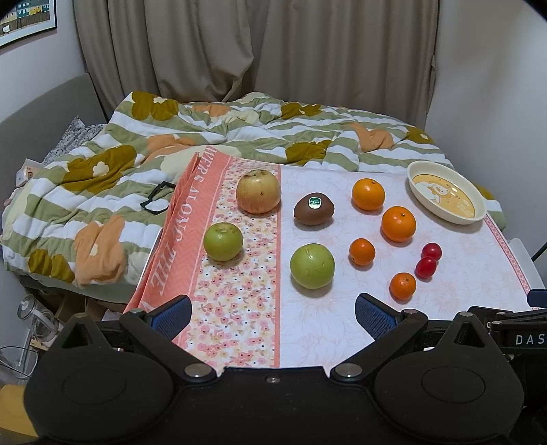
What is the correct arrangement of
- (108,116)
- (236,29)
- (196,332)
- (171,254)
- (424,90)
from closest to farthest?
(196,332) < (171,254) < (236,29) < (424,90) < (108,116)

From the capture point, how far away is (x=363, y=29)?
1.04 meters

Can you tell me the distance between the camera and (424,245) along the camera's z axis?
1.241 ft

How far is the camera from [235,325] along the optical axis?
0.29 metres

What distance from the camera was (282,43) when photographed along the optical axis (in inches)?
45.21

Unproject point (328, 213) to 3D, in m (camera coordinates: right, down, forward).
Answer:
(0.083, -0.039, 0.384)

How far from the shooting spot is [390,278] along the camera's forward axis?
0.34 meters

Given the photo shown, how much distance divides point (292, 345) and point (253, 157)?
0.74 m

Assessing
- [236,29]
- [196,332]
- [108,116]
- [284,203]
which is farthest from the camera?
[108,116]

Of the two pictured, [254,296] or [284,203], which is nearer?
[254,296]

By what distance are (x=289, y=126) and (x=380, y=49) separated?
33.26 inches

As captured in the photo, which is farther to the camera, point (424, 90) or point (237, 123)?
point (424, 90)

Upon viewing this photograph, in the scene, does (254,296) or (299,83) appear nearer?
(254,296)

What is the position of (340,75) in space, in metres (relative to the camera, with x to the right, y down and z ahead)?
(0.406, -0.991, 1.286)

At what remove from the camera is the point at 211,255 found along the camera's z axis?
330 mm

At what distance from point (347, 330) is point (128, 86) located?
1.75 meters

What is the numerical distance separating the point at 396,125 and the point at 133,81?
159.7cm

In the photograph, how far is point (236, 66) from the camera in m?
1.15

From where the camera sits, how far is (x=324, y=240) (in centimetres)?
38.3

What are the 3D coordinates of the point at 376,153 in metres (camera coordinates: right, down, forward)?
(0.432, -0.361, 0.977)

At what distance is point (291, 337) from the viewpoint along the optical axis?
279mm

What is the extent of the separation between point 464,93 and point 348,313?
135.3 cm

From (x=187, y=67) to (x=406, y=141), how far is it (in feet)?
4.07
